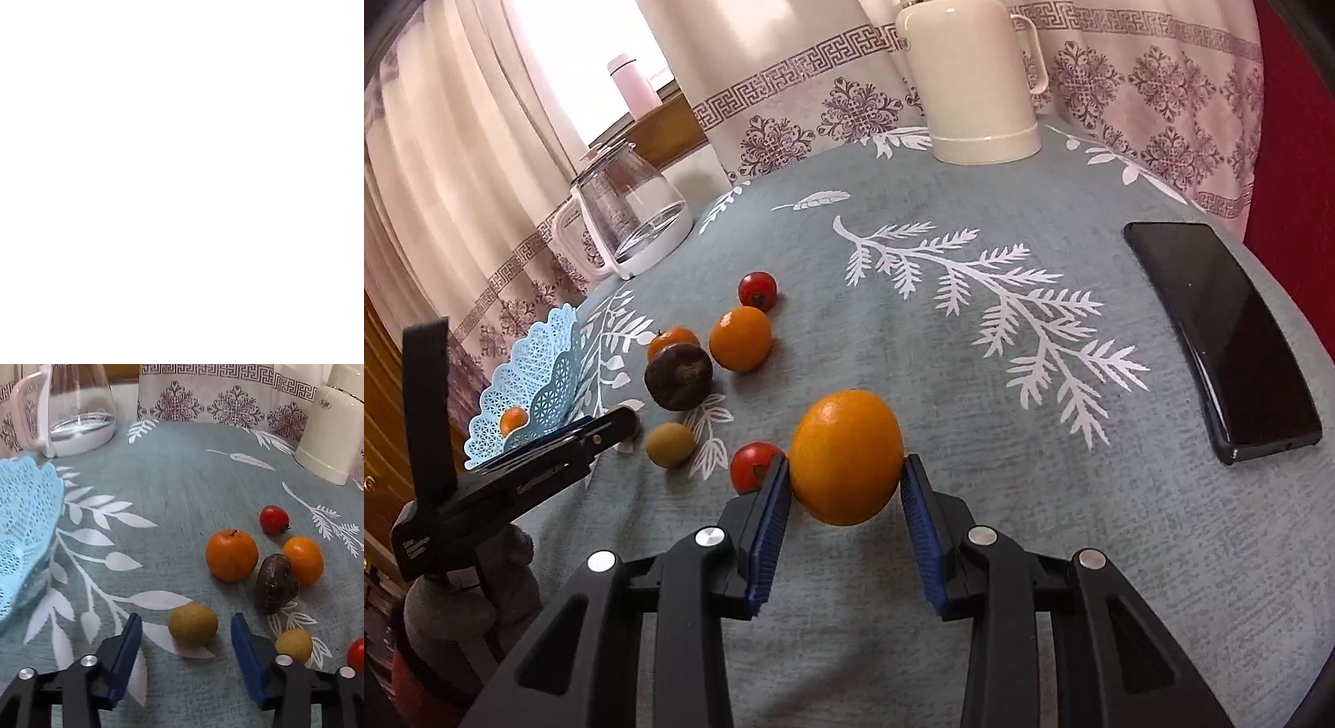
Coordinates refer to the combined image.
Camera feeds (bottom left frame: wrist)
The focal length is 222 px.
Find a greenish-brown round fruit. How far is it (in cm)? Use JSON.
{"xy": [192, 625], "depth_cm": 11.9}
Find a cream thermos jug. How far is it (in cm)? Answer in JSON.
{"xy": [334, 424], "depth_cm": 26.6}
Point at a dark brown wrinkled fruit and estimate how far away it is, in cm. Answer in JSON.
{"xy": [275, 583], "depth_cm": 12.6}
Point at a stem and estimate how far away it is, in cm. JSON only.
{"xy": [235, 532], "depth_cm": 15.4}
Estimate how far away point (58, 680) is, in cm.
6.6
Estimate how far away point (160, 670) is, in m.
0.118
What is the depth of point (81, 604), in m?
0.139
